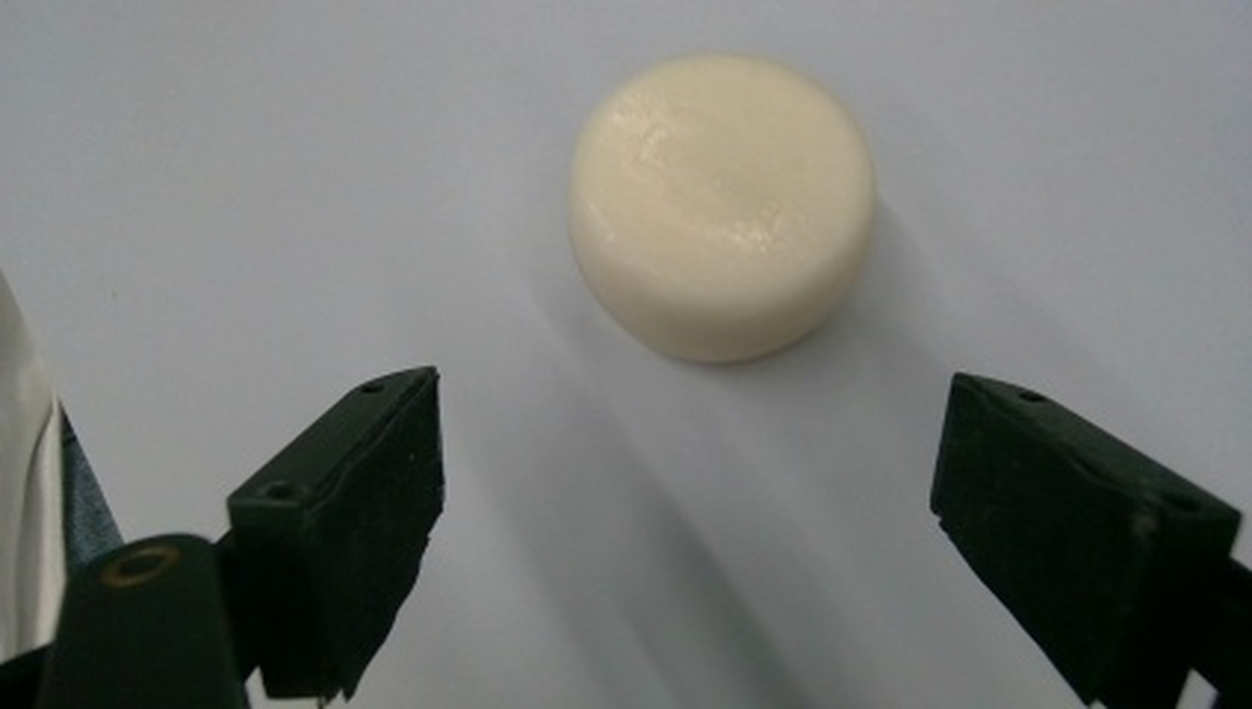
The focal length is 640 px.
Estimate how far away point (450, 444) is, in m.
0.155
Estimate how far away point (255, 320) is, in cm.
16.7
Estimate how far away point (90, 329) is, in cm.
16.8
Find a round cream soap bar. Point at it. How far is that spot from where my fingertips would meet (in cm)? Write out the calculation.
Where the fingertips would meet: pixel (675, 391), depth ≈ 11.2 cm
Round cream soap bar: pixel (721, 205), depth ≈ 13.0 cm
Ahead = object depth − fingertip depth = 13.0 − 11.2 = 1.8 cm
Right of the fingertips ≈ 1.1 cm
Down from the fingertips ≈ -3.7 cm
Distance = √(ahead² + right² + down²) = √(1.8² + 1.1² + (-3.7)²) = 4.3 cm
